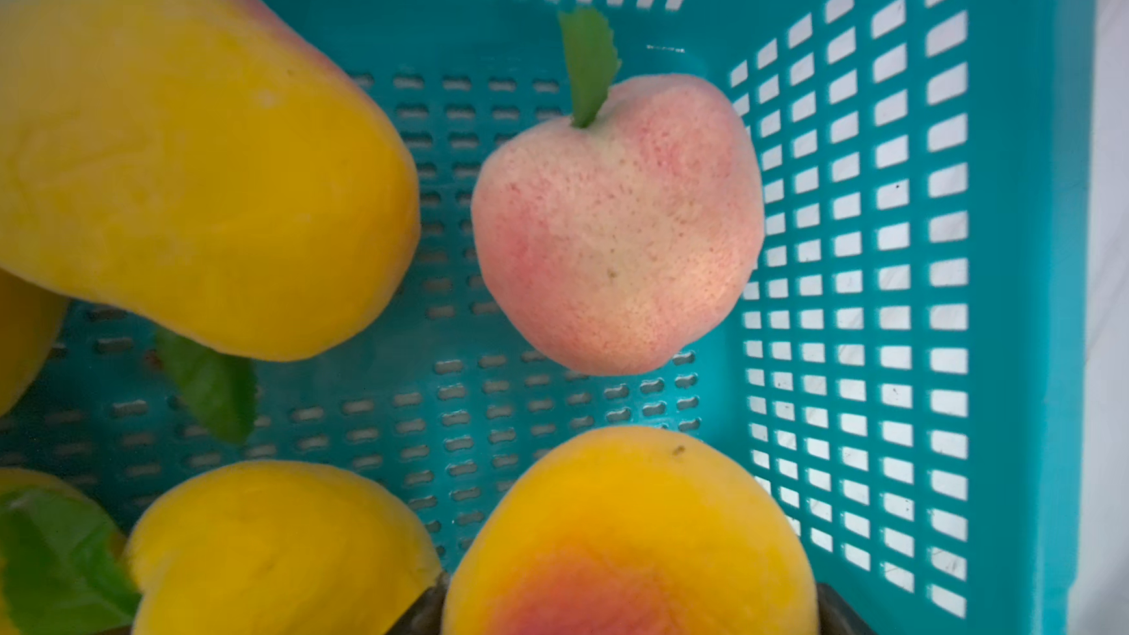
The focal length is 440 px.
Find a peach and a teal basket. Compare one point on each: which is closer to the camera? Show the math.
Peach: pixel (616, 211), depth ≈ 8.9 cm
Teal basket: pixel (885, 379), depth ≈ 12.7 cm
Depths: 8.9 < 12.7
Answer: peach
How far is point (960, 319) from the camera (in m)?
0.108
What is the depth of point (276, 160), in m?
0.081
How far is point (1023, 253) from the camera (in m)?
0.096
